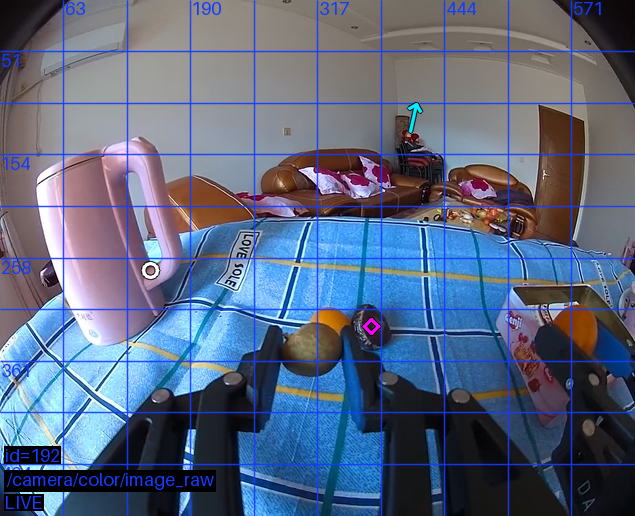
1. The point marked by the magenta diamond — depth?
Around 201mm.
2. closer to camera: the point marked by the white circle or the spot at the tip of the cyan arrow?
The point marked by the white circle sits closer.
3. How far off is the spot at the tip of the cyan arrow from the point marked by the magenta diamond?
4600mm
